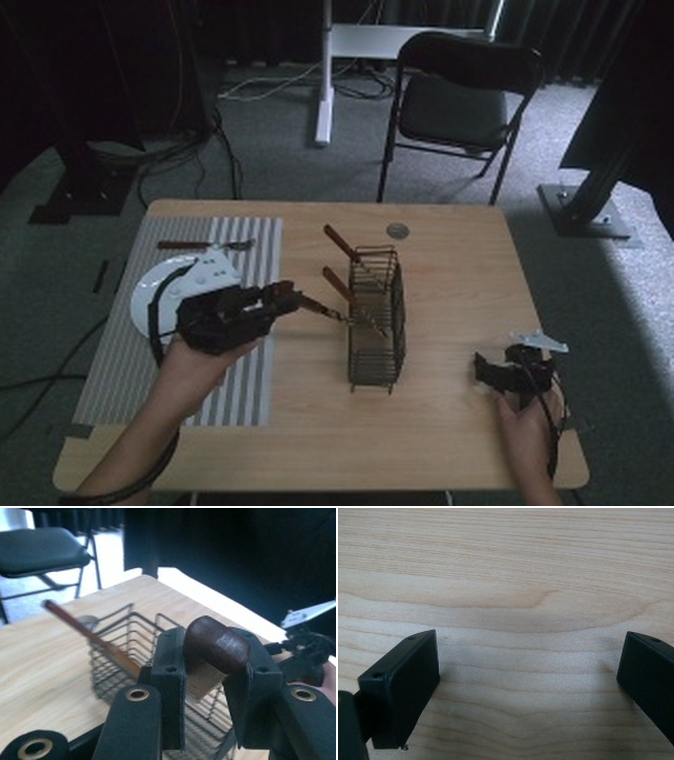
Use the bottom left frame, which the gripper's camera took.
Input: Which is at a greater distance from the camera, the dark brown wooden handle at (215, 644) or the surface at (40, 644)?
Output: The surface at (40, 644).
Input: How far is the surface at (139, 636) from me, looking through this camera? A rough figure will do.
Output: That's 54 cm.
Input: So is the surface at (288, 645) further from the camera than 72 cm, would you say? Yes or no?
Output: no
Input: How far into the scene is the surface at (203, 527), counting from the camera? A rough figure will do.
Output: The depth is 150 cm.
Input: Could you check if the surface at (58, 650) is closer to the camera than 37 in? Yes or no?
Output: yes
